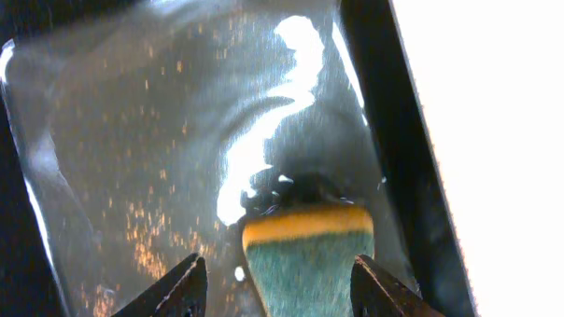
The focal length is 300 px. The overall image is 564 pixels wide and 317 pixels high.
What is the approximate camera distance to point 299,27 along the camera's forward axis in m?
0.145

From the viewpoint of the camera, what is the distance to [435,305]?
134mm

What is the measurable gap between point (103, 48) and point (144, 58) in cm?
2.2

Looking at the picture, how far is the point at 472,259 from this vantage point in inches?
5.70

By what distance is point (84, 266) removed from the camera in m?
0.151

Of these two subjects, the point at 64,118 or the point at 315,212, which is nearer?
the point at 315,212

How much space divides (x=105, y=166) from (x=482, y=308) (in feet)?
0.647

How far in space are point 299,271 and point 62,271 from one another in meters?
0.124

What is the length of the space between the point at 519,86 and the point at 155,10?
17.8 cm

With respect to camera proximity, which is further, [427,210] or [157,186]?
[157,186]

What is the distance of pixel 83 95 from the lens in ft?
0.491

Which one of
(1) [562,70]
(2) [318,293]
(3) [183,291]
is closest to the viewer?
(3) [183,291]

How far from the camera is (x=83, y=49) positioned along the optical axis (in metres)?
0.149

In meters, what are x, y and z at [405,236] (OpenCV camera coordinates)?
(0.058, 0.037, 0.143)

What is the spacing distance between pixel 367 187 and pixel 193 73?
0.101 m

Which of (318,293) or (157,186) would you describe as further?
(157,186)

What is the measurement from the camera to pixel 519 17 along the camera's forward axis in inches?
5.60

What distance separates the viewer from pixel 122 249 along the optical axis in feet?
0.495

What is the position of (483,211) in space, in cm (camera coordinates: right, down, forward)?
(9.6, 2.5, 14.4)

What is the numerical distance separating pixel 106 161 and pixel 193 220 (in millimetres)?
53

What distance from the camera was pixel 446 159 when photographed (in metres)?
0.144

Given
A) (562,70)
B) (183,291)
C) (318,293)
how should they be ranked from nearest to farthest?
(183,291), (318,293), (562,70)

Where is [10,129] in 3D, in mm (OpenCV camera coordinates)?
(-137, -15, 150)
